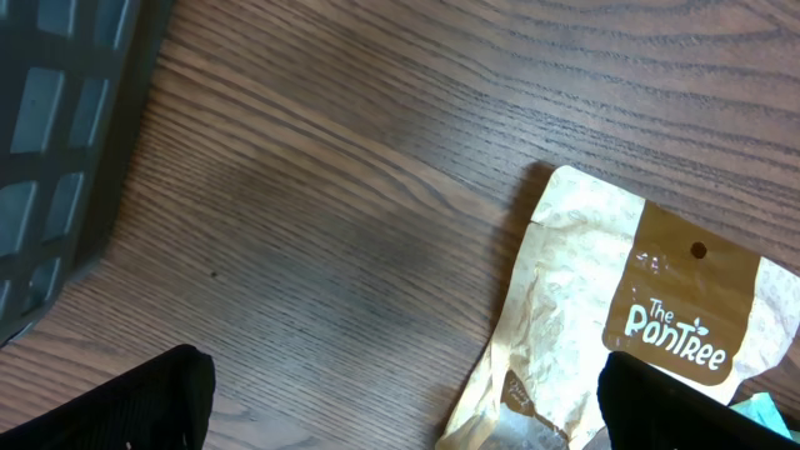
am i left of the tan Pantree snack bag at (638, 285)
yep
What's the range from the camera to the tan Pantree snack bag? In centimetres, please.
approx. 17.3 cm
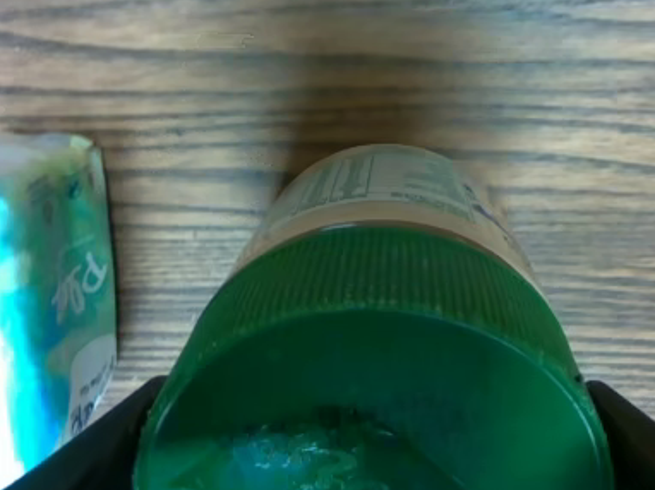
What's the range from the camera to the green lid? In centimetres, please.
approx. 6.8 cm
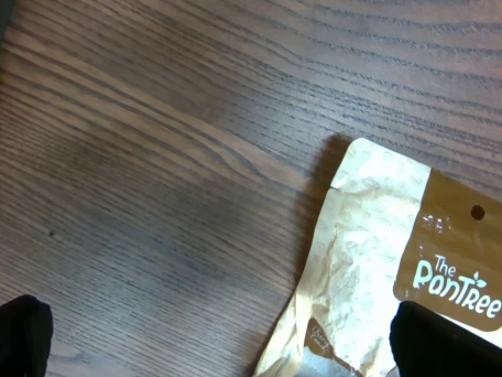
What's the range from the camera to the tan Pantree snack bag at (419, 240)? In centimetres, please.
approx. 17.3 cm
